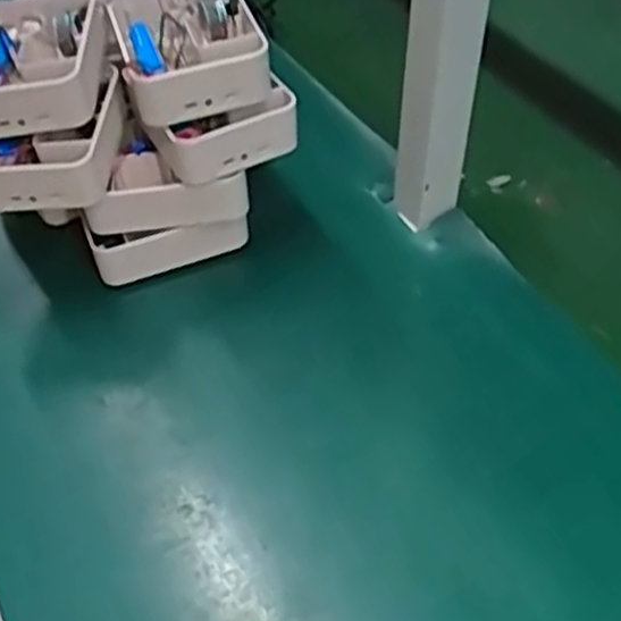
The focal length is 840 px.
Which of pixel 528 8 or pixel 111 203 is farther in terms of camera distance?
pixel 528 8

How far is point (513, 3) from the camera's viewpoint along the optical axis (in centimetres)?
77.7

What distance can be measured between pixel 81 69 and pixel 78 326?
0.207 metres

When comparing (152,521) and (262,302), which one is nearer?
(152,521)

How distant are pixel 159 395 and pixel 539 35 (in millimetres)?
486

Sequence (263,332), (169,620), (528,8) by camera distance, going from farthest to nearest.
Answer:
(528,8) > (263,332) > (169,620)

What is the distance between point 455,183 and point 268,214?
0.157 metres

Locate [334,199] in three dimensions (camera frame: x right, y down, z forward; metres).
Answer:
(0.020, -0.093, 0.707)

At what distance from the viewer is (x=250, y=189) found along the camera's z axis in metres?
0.653

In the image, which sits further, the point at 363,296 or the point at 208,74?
the point at 363,296

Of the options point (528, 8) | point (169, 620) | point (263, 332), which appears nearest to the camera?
point (169, 620)

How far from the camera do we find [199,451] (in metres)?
0.584

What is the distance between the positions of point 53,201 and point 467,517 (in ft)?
1.189

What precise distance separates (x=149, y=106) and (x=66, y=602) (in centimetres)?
33.5

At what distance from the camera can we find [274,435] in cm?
58.8

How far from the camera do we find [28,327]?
68.5cm

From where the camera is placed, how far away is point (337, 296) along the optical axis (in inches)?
25.75

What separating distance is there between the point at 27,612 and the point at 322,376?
0.251 metres

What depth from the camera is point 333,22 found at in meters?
1.140

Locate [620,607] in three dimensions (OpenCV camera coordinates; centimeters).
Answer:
(17.8, 17.1, 49.5)

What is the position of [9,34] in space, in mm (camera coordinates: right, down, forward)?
(-223, -204, 616)

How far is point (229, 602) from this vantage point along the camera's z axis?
0.507 m

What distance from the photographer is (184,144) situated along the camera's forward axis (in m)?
0.599
